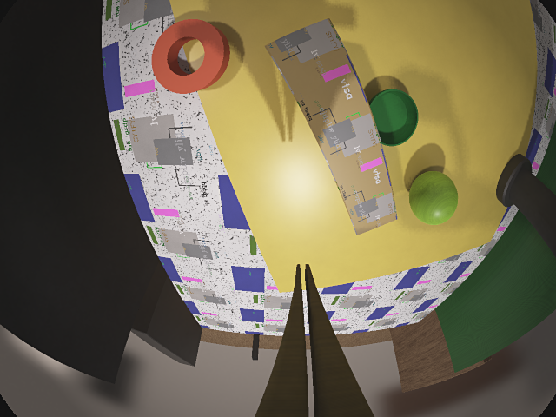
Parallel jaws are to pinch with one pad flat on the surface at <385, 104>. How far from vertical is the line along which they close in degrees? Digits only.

0

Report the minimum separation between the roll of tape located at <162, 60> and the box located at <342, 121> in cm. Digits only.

3.3

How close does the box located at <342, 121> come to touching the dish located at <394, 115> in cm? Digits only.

0.7

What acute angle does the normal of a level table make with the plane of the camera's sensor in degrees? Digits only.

52

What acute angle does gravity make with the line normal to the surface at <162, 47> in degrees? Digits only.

0

